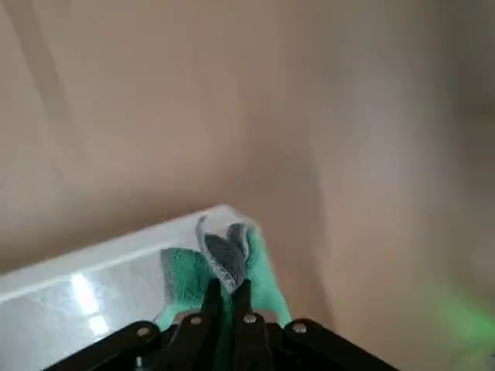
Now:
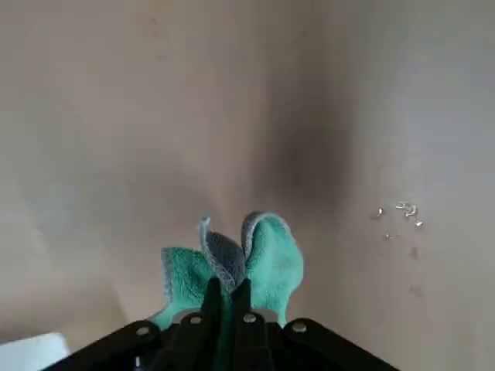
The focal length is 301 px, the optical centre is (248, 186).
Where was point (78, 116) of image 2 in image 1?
out of view
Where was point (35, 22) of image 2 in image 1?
out of view
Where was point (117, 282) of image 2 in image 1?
[288, 141]
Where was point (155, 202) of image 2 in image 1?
[326, 47]
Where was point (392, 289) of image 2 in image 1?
out of view
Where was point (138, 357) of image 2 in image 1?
on the gripper
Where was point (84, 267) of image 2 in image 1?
[257, 123]
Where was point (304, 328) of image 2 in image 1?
on the gripper
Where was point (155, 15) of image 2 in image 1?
out of view
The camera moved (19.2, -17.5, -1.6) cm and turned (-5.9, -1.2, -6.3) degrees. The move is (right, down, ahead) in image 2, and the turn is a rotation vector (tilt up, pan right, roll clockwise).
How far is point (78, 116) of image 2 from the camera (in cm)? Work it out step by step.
Same point in image 1: out of view, so can't triangulate
Depth by eye ≈ 26.5 cm
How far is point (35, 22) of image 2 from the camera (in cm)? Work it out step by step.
Same point in image 1: out of view, so can't triangulate
Depth by eye ≈ 24.1 cm
